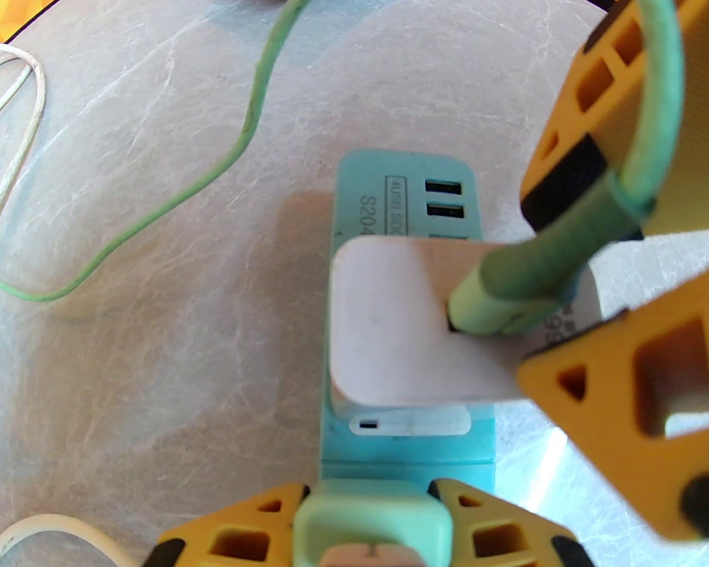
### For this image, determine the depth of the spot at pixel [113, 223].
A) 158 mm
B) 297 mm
A

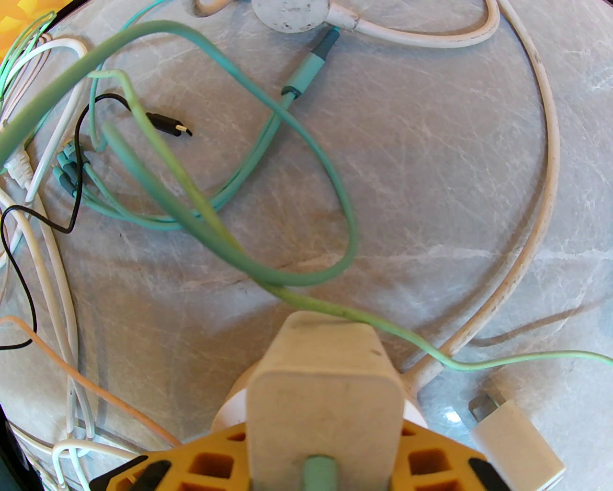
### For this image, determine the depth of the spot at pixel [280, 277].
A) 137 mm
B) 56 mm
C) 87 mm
A

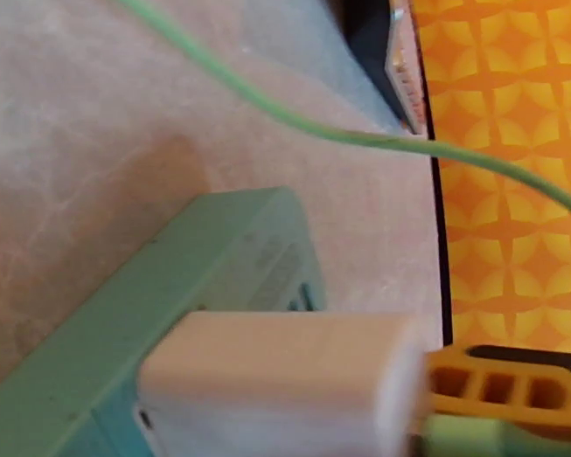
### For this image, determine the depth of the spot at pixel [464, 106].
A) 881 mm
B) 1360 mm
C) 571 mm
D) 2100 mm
C

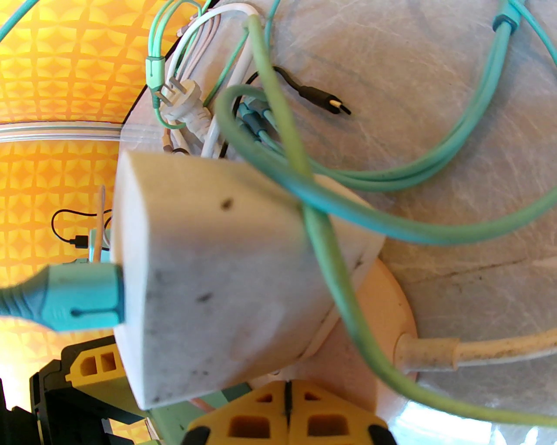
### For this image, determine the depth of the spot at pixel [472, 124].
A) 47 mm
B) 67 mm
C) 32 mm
B

